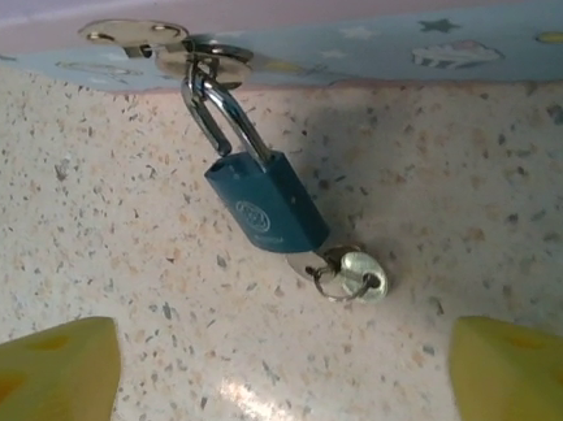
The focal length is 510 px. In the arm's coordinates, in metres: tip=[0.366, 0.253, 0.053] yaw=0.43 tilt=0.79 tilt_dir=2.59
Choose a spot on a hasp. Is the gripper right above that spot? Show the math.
Hasp: pixel (134, 34)
Where the gripper would land: (365, 312)
Gap right in the picture ≈ -0.016 m
Gap up in the picture ≈ 0.055 m
Picture right, in the arm's axes = (cos(yaw), sin(yaw)) = (cos(0.43), sin(0.43)) = (0.909, 0.417)
Picture up, in the arm's axes = (-sin(yaw), cos(yaw)) = (-0.417, 0.909)
Move = gap right · picture right + gap up · picture up = -0.016 · (0.909, 0.417) + 0.055 · (-0.417, 0.909) = (-0.037, 0.043) m
Goal = tip + move = (0.366, 0.253) + (-0.037, 0.043) = (0.329, 0.296) m
Distance to move = √((-0.037)² + 0.043²) = 0.057 m
Lined up (within 0.02 m)? 0.057 ≥ 0.02, so no
